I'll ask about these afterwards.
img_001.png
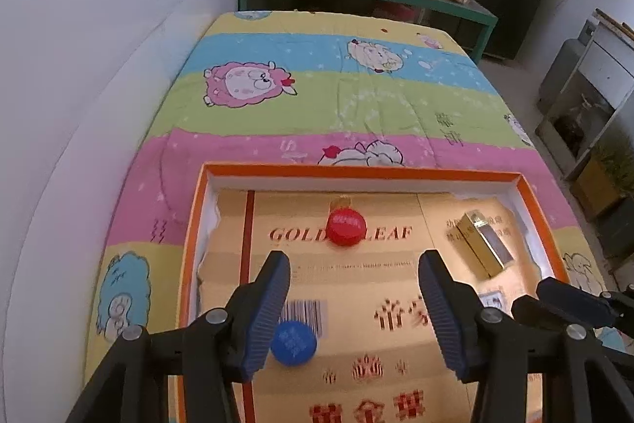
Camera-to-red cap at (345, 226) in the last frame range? Approx. 22.8 centimeters
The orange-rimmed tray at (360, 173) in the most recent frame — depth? Approx. 24.9 centimeters
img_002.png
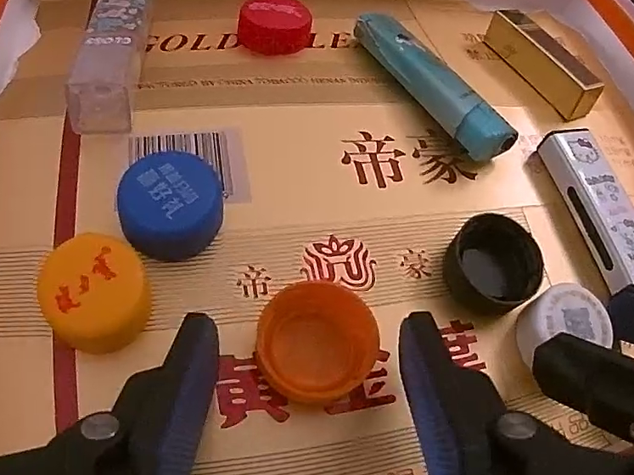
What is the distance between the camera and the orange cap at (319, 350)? Approx. 12.7 centimeters
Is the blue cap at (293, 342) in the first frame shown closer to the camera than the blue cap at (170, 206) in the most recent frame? No
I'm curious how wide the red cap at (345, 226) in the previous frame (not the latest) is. Approx. 3.1 centimeters
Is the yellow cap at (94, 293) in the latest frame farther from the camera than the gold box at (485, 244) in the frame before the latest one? No
